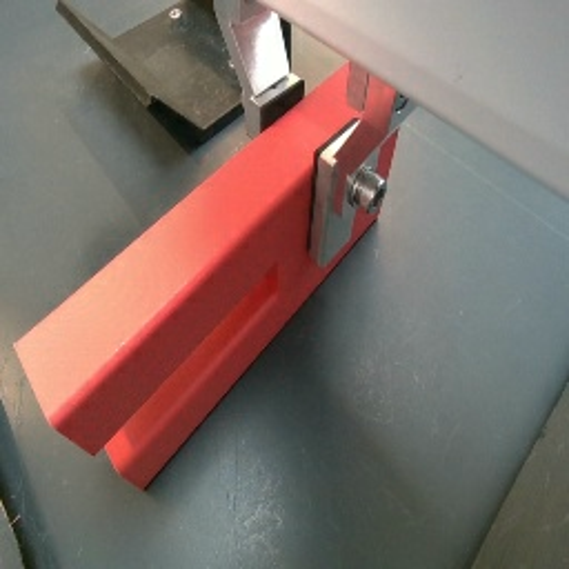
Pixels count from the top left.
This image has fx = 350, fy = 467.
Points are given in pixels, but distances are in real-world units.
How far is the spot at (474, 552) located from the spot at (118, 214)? Approximately 8.0 inches.
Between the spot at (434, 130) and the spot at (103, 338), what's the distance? Approximately 8.4 inches.
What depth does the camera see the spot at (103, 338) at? Approximately 3.6 inches.
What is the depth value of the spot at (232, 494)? Approximately 5.2 inches.
